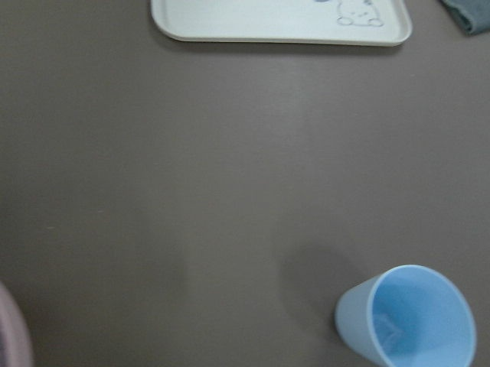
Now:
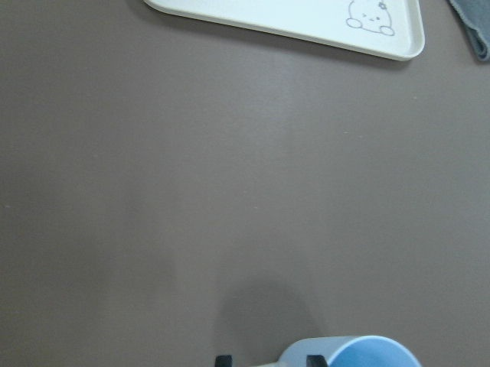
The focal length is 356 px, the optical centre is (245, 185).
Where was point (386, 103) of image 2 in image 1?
[387, 84]
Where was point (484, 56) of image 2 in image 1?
[469, 29]
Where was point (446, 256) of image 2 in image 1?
[468, 208]
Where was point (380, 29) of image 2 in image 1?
[370, 22]
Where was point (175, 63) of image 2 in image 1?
[201, 81]
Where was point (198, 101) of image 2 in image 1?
[225, 108]
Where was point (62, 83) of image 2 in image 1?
[114, 111]
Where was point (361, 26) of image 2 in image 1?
[352, 22]
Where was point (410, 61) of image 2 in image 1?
[402, 44]
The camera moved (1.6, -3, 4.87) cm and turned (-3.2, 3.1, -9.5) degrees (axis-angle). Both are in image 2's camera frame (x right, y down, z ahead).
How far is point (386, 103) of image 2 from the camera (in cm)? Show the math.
Match in image 1: (387, 84)
Lens distortion: small
Corrected for the turn = (387, 84) rotated by (3.2, -3.1, 9.5) degrees = (383, 88)
Shift in y = 88 - 103 = -15 px
Pixels from centre = 88 - 185 = -97 px
Depth = (focal length * move down - pixels from centre * move ahead) / shift = (356 * (-3) - (-97) * 4.87) / (-15) = (-1068 - (-472.39)) / (-15) = -595.61 / (-15) = 39.7 cm
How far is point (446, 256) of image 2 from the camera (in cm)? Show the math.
Match in image 1: (468, 208)
Lens distortion: small
Corrected for the turn = (468, 208) rotated by (3.2, -3.1, 9.5) degrees = (436, 221)
Shift in y = 221 - 256 = -35 px
Pixels from centre = 221 - 185 = 36 px
Depth = (focal length * move down - pixels from centre * move ahead) / shift = (356 * (-3) - 36 * 4.87) / (-35) = (-1068 - 175.32) / (-35) = -1243.32 / (-35) = 35.5 cm
